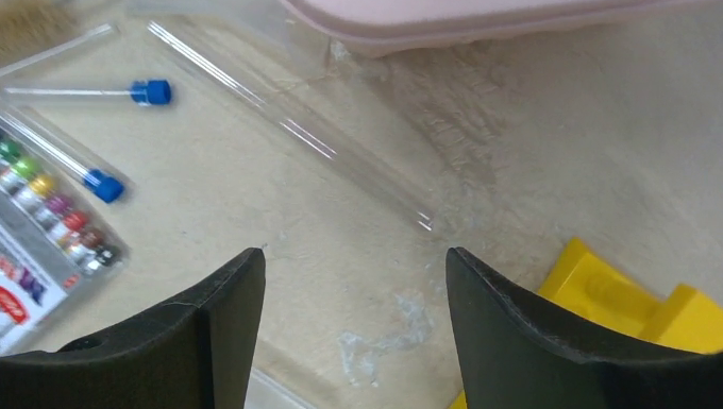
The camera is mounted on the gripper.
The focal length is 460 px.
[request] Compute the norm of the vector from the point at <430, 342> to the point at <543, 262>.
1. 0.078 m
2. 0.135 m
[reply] 1
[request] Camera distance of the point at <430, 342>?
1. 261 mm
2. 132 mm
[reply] 1
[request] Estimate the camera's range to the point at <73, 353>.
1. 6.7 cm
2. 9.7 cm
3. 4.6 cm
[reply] 1
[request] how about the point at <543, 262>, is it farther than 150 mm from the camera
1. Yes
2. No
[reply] 1
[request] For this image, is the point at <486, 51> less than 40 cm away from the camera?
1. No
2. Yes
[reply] 2
